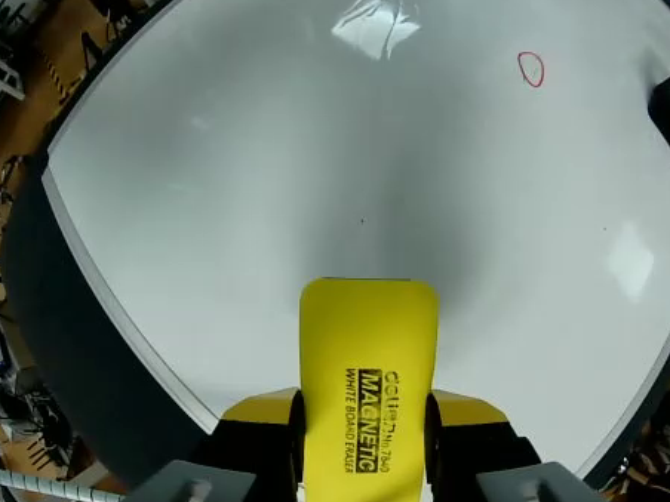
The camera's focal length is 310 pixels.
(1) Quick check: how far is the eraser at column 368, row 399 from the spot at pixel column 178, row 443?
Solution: Approx. 7.0 inches
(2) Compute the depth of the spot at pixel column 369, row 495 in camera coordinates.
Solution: Approx. 3.6 inches
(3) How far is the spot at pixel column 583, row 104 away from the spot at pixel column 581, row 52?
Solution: Approx. 2.7 inches
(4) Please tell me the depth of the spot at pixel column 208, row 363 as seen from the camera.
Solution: Approx. 7.1 inches
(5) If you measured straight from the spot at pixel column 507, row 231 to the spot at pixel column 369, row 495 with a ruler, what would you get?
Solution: Approx. 6.3 inches
